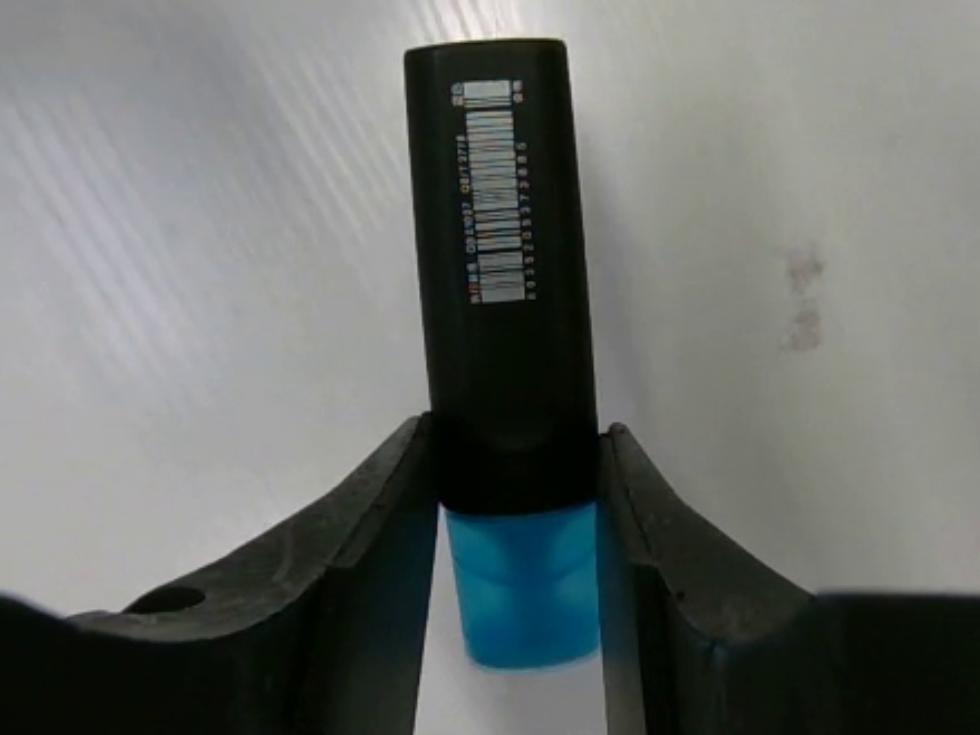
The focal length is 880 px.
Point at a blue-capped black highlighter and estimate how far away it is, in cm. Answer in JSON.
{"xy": [490, 101], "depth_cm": 12.3}
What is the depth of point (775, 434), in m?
0.22
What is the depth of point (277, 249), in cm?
21.0
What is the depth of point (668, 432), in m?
0.22
